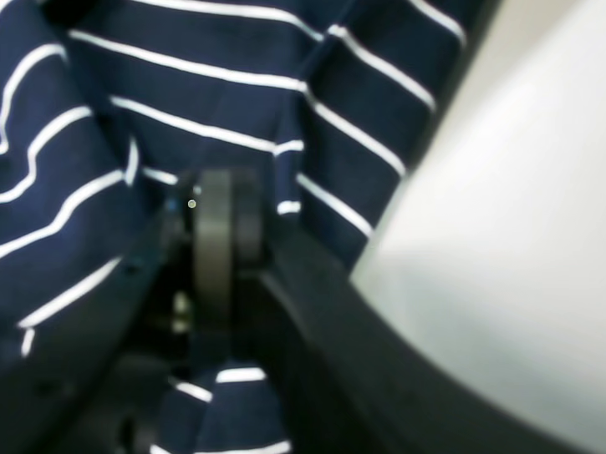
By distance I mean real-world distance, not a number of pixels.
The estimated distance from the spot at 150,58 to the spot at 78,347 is 6.0 inches.
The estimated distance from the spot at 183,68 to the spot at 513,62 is 5.2 inches.
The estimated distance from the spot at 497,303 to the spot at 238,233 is 5.1 inches.
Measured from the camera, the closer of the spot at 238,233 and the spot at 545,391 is the spot at 238,233.
